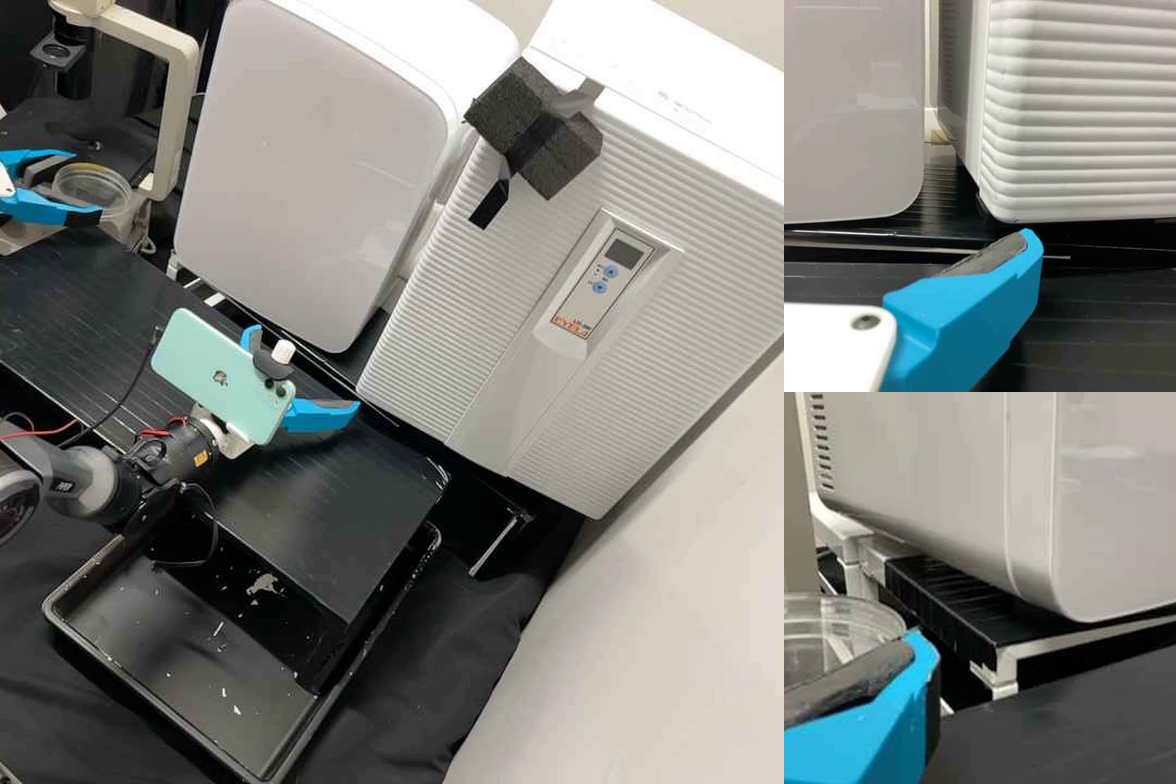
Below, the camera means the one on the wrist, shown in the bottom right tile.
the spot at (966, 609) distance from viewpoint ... 0.347 metres.
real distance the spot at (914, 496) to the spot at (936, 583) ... 0.061 metres.
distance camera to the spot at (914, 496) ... 0.381 metres.
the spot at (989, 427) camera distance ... 0.292 metres.
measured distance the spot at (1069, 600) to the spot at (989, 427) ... 0.095 metres.
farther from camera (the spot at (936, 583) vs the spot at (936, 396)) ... The spot at (936, 583).
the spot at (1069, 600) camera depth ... 0.295 metres.
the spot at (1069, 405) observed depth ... 0.261 metres.
